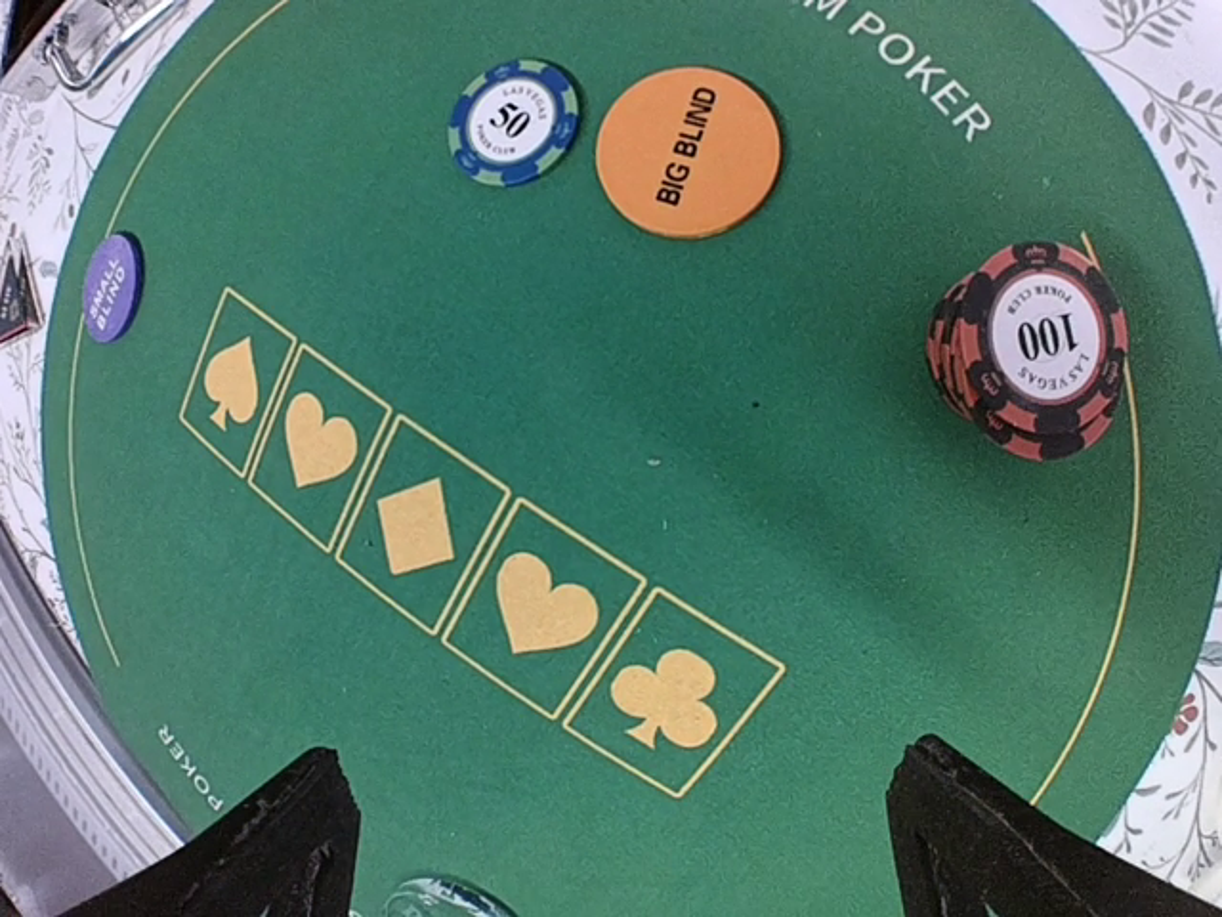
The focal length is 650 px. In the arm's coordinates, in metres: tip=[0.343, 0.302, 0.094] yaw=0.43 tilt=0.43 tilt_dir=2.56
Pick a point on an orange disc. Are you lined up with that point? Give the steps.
Orange disc: at (690, 142)
Where the gripper would land: (693, 624)
Offset right in the image ≈ 0.002 m
Offset up in the image ≈ 0.128 m
Image right, in the arm's axes = (cos(yaw), sin(yaw)) = (cos(0.43), sin(0.43)) = (0.909, 0.417)
Image up, in the arm's axes = (-sin(yaw), cos(yaw)) = (-0.417, 0.909)
Move = offset right · image right + offset up · image up = 0.002 · (0.909, 0.417) + 0.128 · (-0.417, 0.909) = (-0.052, 0.117) m
New position = tip + move = (0.343, 0.302) + (-0.052, 0.117) = (0.291, 0.419) m
Distance to move = √((-0.052)² + 0.117²) = 0.128 m
Lined up (within 0.02 m)? 0.128 ≥ 0.02, so no
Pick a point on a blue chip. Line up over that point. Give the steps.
Blue chip: at (516, 123)
Where the gripper would land: (693, 624)
Offset right in the image ≈ -0.045 m
Offset up in the image ≈ 0.141 m
Image right, in the arm's axes = (cos(yaw), sin(yaw)) = (cos(0.43), sin(0.43)) = (0.909, 0.417)
Image up, in the arm's axes = (-sin(yaw), cos(yaw)) = (-0.417, 0.909)
Move = offset right · image right + offset up · image up = -0.045 · (0.909, 0.417) + 0.141 · (-0.417, 0.909) = (-0.100, 0.109) m
New position = tip + move = (0.343, 0.302) + (-0.100, 0.109) = (0.243, 0.411) m
Distance to move = √((-0.100)² + 0.109²) = 0.148 m
Lined up to begin with (within 0.02 m)? 0.148 ≥ 0.02, so no
